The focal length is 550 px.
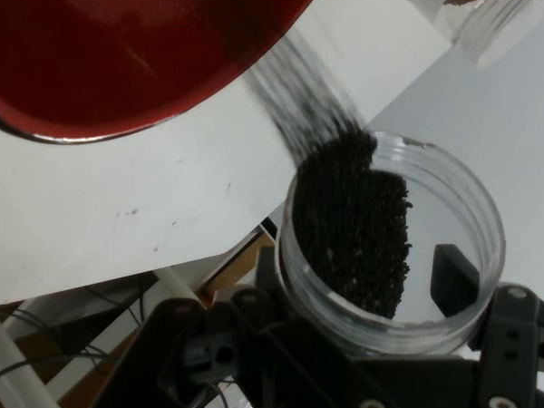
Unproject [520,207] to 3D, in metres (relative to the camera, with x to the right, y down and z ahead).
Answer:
(0.438, 0.006, 0.972)

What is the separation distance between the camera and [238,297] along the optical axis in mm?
146

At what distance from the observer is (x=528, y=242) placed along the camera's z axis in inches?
38.65

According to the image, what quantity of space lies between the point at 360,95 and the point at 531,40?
0.441 m

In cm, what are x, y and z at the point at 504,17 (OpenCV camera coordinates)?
(10.4, -8.3, 24.6)

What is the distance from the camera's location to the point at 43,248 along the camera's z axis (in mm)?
411

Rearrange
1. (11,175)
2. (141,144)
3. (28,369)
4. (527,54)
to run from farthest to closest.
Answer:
(527,54), (28,369), (141,144), (11,175)

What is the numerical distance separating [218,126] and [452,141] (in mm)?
672

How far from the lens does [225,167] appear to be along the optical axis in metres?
0.534

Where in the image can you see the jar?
[392, 244]

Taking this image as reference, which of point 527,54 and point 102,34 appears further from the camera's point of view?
point 527,54

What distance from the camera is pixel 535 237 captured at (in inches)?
38.29

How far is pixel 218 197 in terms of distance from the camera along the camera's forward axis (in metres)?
0.601

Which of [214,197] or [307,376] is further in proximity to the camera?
[214,197]

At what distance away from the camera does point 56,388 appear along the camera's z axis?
4.523ft

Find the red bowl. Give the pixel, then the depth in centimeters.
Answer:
(121, 59), 21.7 centimeters

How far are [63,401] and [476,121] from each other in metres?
1.154

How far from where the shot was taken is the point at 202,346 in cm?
13.5

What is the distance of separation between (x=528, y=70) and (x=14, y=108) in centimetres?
93.0
